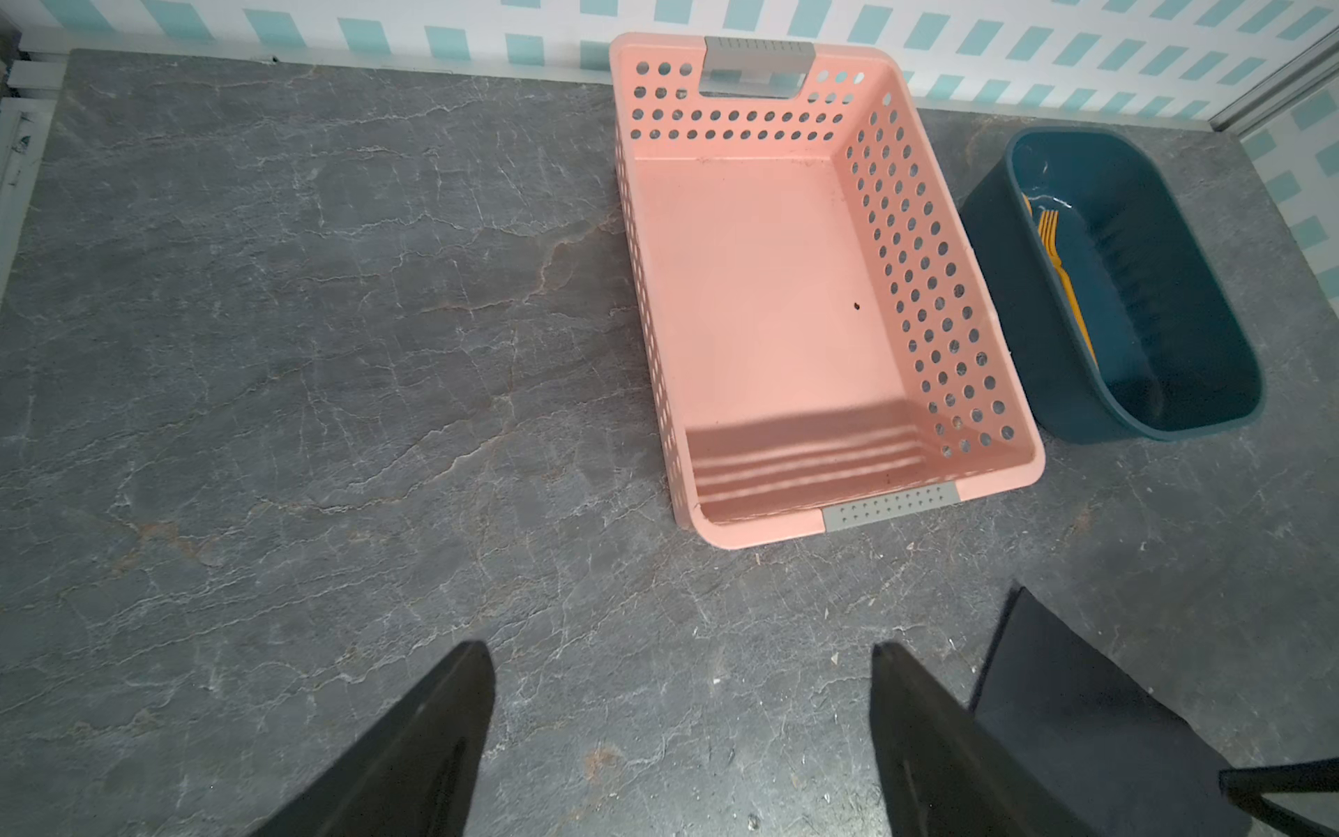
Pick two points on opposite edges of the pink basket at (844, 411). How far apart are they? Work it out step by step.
True size ≈ 29.9 cm
Opposite edges: (776, 42), (866, 522)
Size in pixels = √((866 - 776)² + (522 - 42)²) = 488 px
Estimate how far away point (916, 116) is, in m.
0.327
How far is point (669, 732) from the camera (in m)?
0.262
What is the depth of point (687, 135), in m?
0.362
